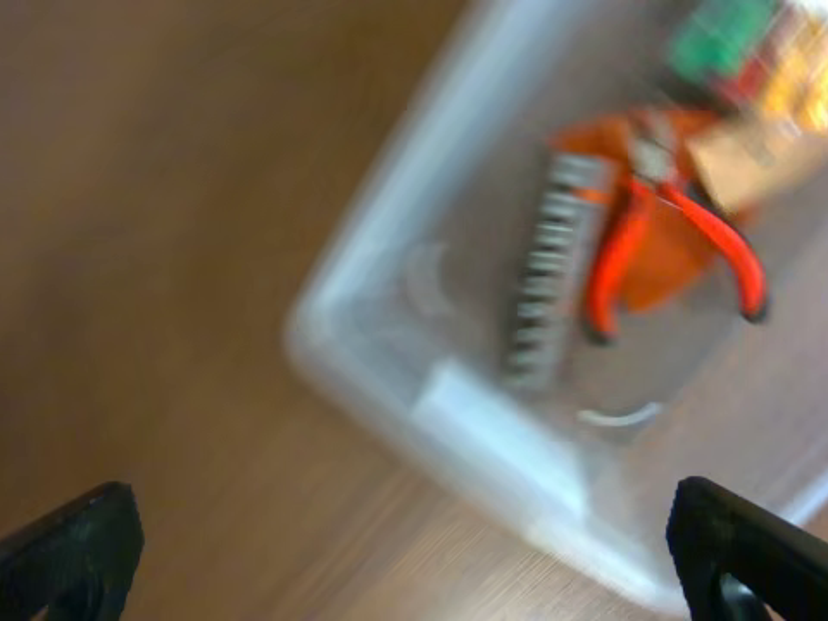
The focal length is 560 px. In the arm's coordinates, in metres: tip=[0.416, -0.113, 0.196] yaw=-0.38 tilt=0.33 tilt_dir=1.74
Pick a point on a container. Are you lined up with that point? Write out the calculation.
Container: pixel (780, 399)
Going straight down, the gripper lands at: (478, 307)
Gap right in the picture: about 0.155 m
Gap up in the picture: about -0.043 m
Picture right, in the arm's axes = (cos(yaw), sin(yaw)) = (cos(-0.38), sin(-0.38)) = (0.929, -0.371)
Picture up, in the arm's axes = (-sin(yaw), cos(yaw)) = (0.371, 0.929)
Move = gap right * picture right + gap up * picture up = 0.155 * (0.929, -0.371) + (-0.043) * (0.371, 0.929) = (0.128, -0.097) m
Goal = tip + move = (0.416, -0.113) + (0.128, -0.097) = (0.544, -0.210) m
Length of the move = sqrt(0.128^2 + (-0.097)^2) = 0.161 m
Lined up (within 0.02 m)? 0.161 >= 0.02, so no
